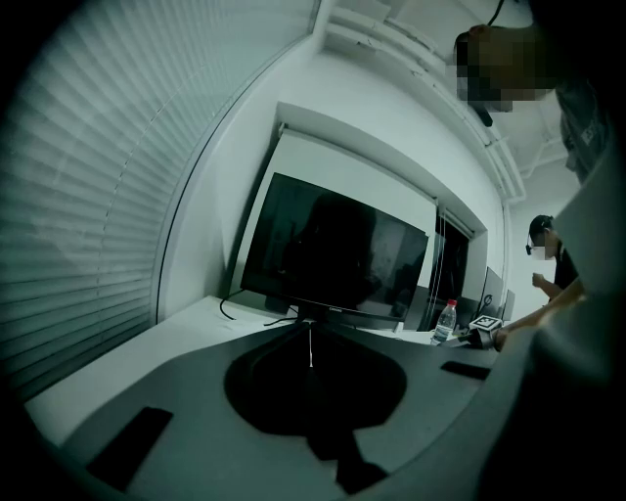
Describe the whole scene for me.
This is a dim, wide-angle view of a room with white walls, window blinds on the left and a long desk holding a large dark screen. Two people with blurred faces are on the right, one close to the camera and one farther back. A plastic bottle and a few dark items sit on the desk.
Which is at a greater distance from the camera, the spot at pixel <396, 273> or the spot at pixel <356, 176>?
Farther: the spot at pixel <356, 176>
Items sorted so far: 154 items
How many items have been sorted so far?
154 items
Out of the spot at pixel <419, 179> and the monitor at <333, 255>, which is closer in?
The monitor at <333, 255>.
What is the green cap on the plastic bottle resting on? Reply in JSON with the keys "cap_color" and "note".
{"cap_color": "red", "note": "The cap is red, not green, and it is on top of the bottle."}
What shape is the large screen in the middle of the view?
It is a wide rectangle, which looks tilted and bent by the lens.
